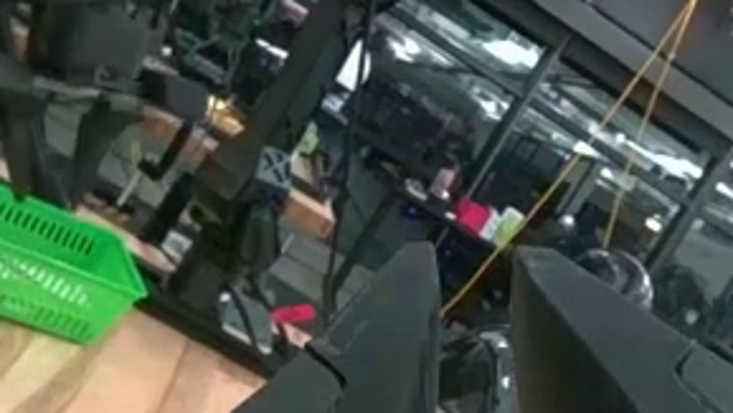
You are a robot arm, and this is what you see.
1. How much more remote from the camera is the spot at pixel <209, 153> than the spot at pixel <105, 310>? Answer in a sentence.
I'd say 0.5 ft.
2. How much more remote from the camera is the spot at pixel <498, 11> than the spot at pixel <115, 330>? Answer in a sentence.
I'd say 11.6 ft.
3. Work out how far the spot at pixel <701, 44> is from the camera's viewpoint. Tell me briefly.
Close to 13.9 ft.
